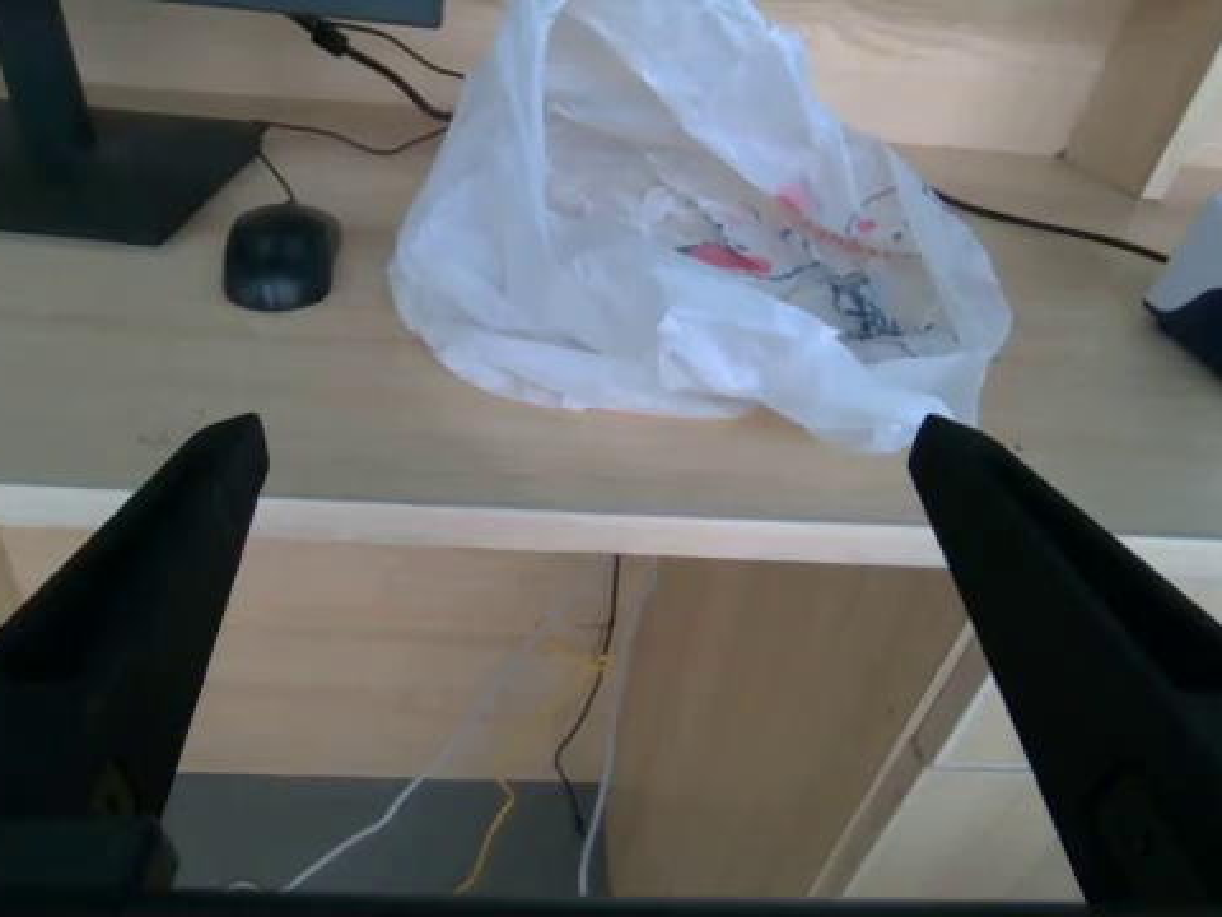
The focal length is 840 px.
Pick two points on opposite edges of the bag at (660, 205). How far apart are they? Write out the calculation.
Physical span ≈ 28.8 cm
Endpoints: (431, 173), (983, 250)
Span in pixels = √((983 - 431)² + (250 - 173)²) = 557 px
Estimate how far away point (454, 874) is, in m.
1.104
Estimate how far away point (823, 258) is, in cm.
47.0
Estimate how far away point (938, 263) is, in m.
0.412
